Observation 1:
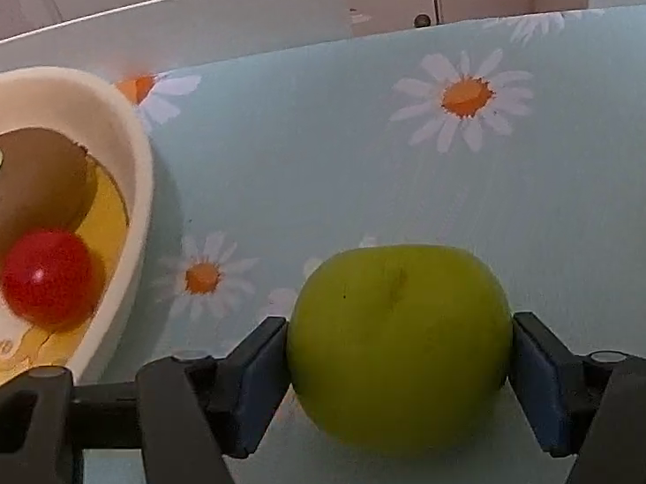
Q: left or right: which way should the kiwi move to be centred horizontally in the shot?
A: right
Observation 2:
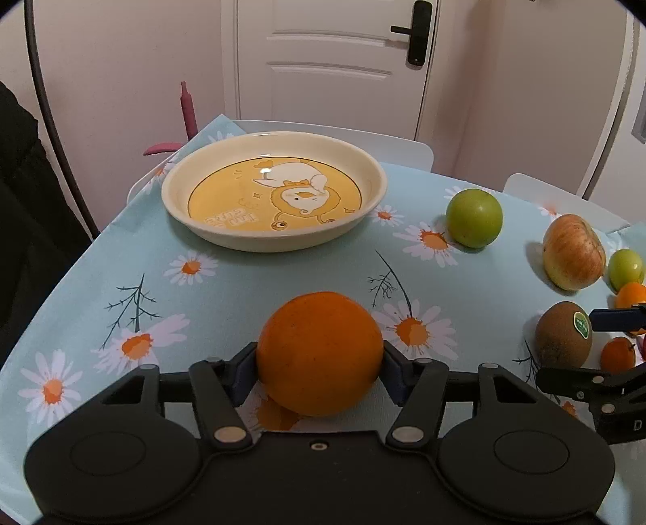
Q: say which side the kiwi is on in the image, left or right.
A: right
